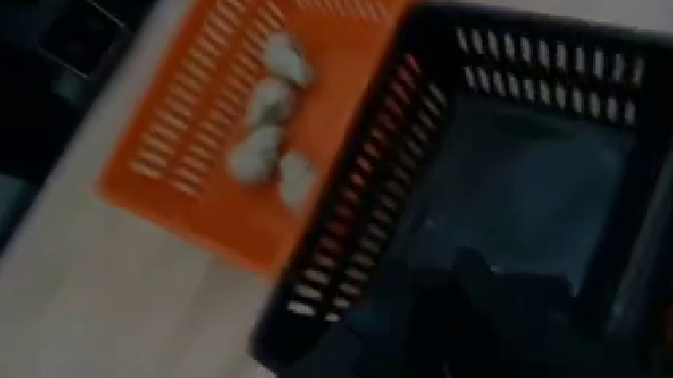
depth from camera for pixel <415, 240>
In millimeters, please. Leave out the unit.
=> 229
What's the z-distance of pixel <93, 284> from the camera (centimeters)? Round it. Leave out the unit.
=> 30
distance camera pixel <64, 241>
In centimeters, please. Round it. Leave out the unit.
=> 32
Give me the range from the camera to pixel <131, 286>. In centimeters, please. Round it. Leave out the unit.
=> 29
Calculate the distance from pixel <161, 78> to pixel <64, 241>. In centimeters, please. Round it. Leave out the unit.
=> 13
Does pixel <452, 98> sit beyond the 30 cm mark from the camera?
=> no
